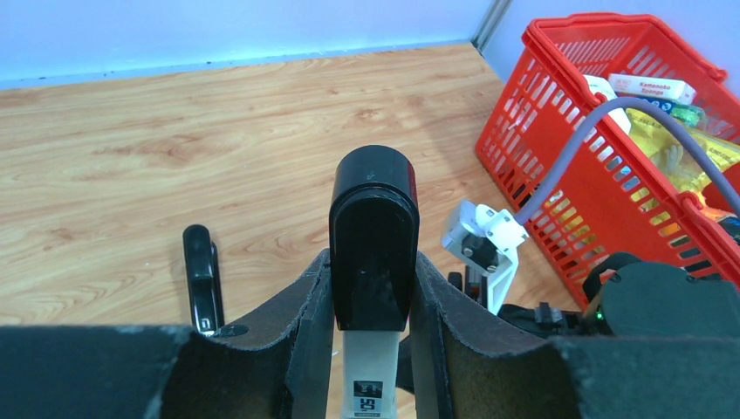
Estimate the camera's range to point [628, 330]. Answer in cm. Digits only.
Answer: 18.7
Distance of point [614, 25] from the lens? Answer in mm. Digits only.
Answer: 581
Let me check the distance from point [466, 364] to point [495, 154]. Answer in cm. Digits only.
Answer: 61.7
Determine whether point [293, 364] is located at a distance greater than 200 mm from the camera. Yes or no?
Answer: No
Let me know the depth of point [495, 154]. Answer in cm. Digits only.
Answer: 63.8
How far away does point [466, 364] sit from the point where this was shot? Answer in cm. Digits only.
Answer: 6.3
